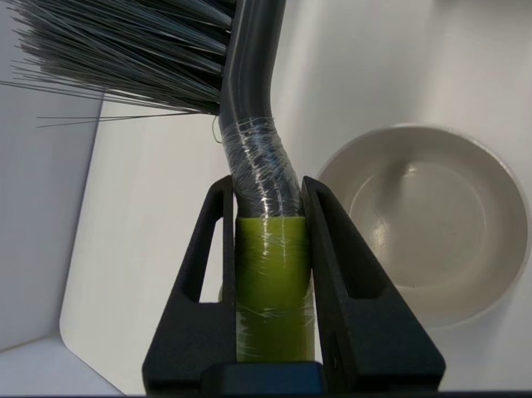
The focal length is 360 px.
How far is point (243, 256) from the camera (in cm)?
10.7
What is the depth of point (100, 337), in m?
0.419
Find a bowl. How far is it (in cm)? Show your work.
Location: (425, 190)
Edges: (381, 129), (501, 297)
Size in pixels = sqrt((501 - 381)^2 + (297 - 129)^2) = 206 px
Physical size ≈ 12.6 cm
Distance = focal length * physical size / size in pixels = 360 * 12.6 / 206 = 22.0 cm
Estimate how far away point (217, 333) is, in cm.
7.2
